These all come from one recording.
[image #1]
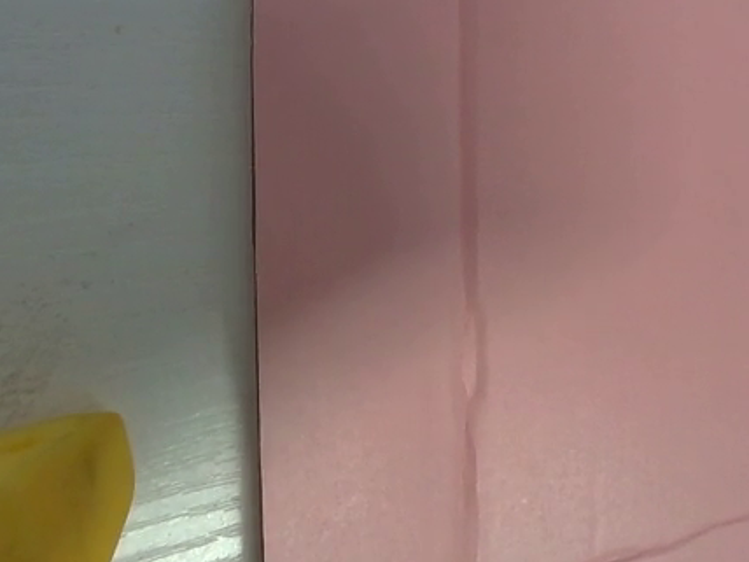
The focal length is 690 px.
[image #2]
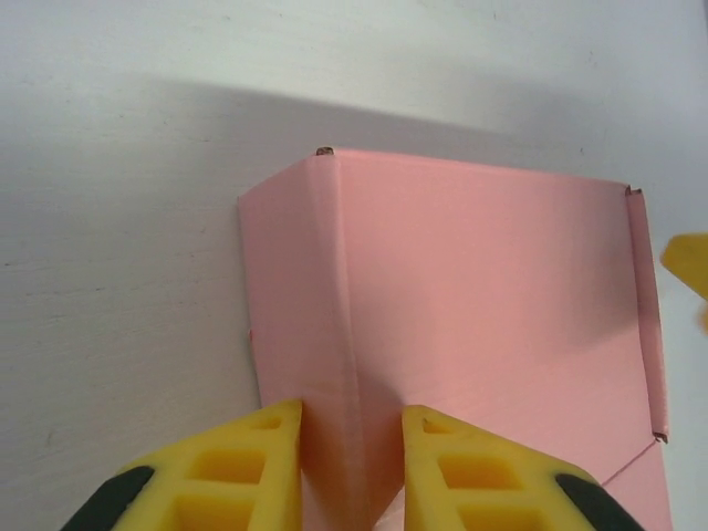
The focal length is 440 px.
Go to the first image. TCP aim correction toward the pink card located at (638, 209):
right by 4.1 cm, up by 0.2 cm
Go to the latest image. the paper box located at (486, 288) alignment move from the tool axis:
right by 3.3 cm, up by 1.7 cm
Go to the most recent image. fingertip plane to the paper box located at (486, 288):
3.2 cm
